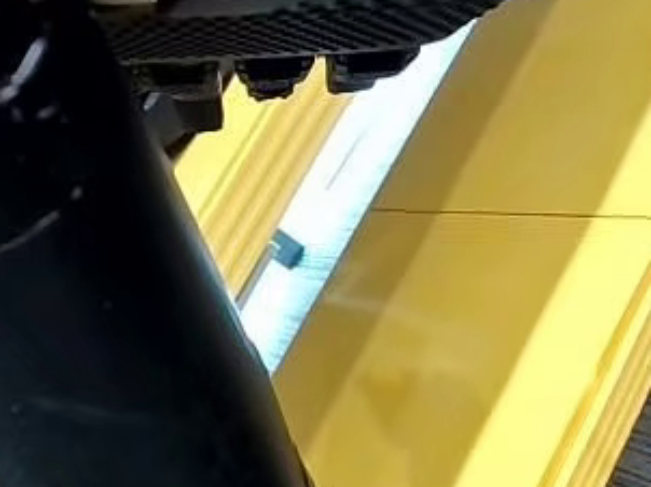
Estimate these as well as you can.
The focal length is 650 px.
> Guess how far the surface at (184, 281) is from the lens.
Estimated at 6.5 centimetres.
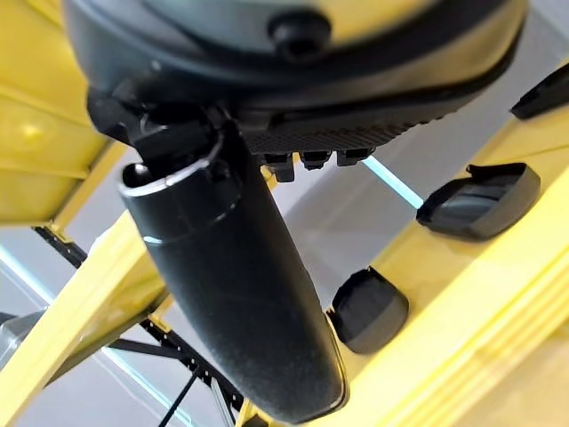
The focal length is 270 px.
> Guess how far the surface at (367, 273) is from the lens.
Estimated at 63.8 centimetres.
